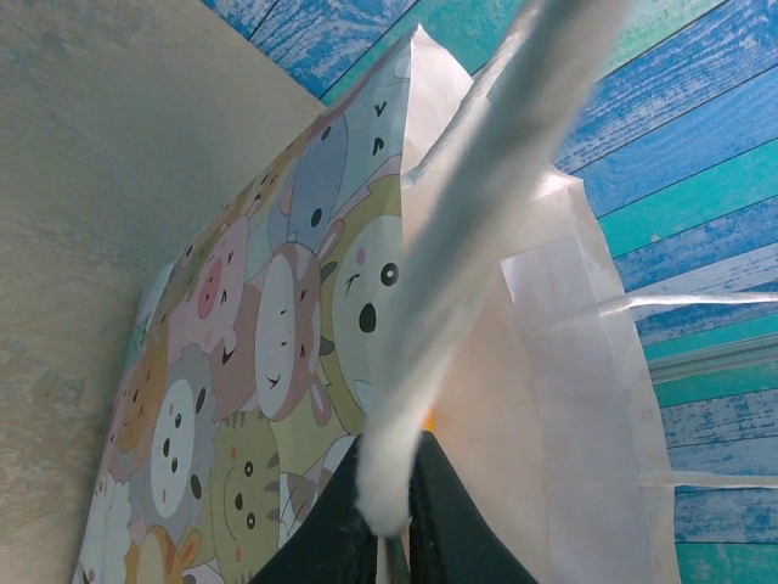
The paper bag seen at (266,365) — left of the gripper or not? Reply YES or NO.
YES.
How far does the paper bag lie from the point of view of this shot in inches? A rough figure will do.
6in.
